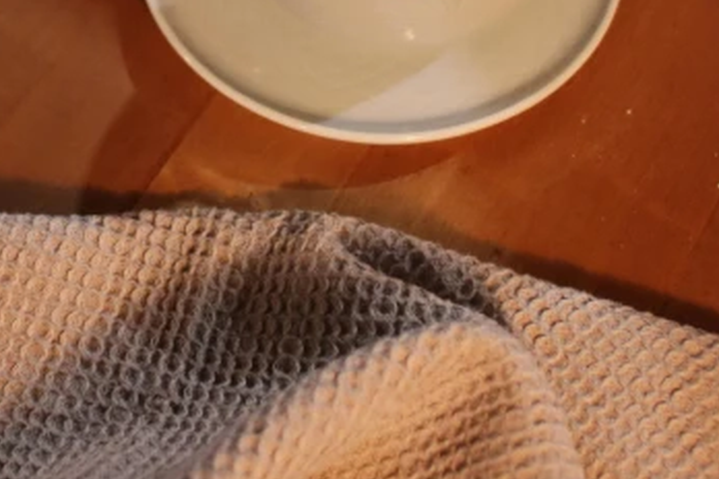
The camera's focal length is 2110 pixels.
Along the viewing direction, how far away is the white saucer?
Estimated at 56.3 cm.

